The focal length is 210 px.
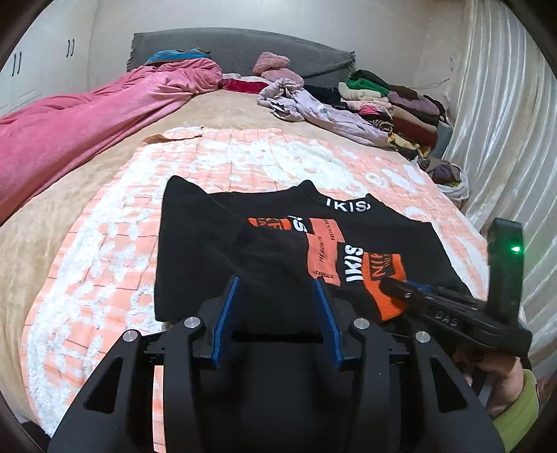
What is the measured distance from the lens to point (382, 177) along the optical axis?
0.518 meters

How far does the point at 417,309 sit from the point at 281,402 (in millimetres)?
139

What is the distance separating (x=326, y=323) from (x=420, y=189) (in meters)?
0.651

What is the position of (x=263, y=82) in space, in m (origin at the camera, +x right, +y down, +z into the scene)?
(-0.105, -1.086, 1.319)

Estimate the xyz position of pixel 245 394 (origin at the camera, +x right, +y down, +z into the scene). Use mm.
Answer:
(-24, 125, 126)

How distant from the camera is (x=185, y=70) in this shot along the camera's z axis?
2.975 ft

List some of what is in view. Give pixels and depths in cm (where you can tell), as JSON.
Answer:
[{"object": "pink blanket", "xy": [70, 128]}, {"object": "black sweater", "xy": [383, 223], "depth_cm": 33.0}, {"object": "lilac garment", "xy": [313, 108], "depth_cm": 84.4}, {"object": "cuff", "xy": [386, 296], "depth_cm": 18.9}, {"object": "pale curtain", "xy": [504, 122]}]

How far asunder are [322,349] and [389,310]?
7.6cm

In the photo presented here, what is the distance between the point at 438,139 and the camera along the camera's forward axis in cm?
138.9

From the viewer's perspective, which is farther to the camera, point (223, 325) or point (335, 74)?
point (335, 74)

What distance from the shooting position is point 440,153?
1.429m

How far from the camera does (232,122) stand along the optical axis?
2.135 ft

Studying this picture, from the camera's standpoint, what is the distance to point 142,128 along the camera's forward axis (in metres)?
0.535

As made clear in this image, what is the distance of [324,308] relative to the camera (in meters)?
0.091

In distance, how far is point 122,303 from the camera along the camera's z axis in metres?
0.159

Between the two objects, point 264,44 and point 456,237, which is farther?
point 264,44

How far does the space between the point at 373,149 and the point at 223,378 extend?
0.866 metres

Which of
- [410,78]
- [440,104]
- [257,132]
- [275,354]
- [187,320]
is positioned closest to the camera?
[187,320]
